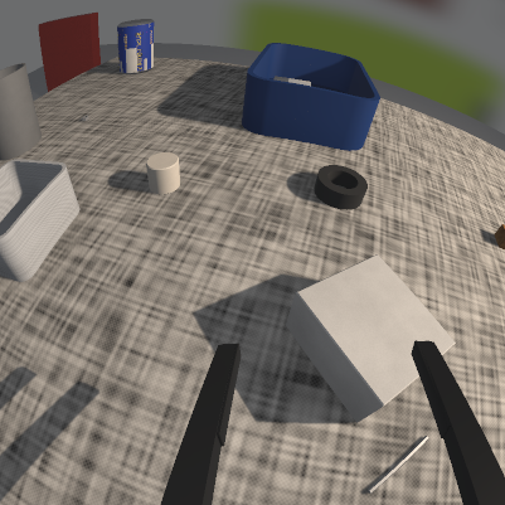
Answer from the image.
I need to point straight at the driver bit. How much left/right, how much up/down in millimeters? The move is 51 mm right and 105 mm down.
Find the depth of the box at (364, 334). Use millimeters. 179 mm or so.
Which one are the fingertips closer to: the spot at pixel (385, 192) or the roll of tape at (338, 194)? That would be the roll of tape.
